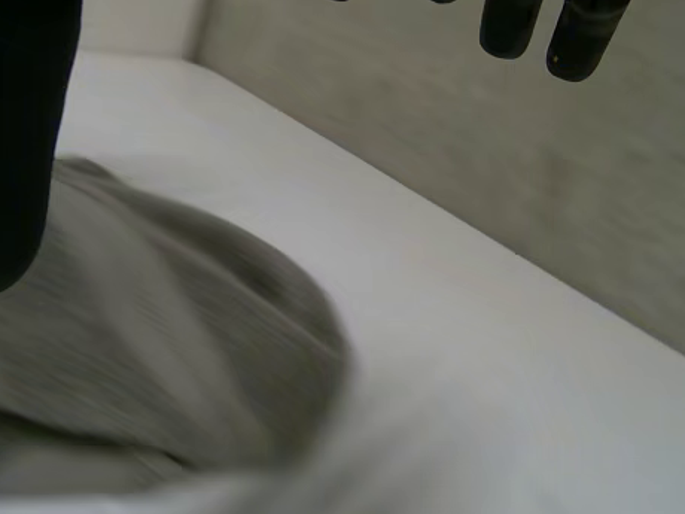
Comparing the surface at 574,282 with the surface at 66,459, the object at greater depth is the surface at 574,282.
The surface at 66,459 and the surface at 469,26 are 613 mm apart.
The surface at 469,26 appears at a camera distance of 670 mm.
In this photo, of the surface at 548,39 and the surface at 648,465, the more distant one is the surface at 548,39.
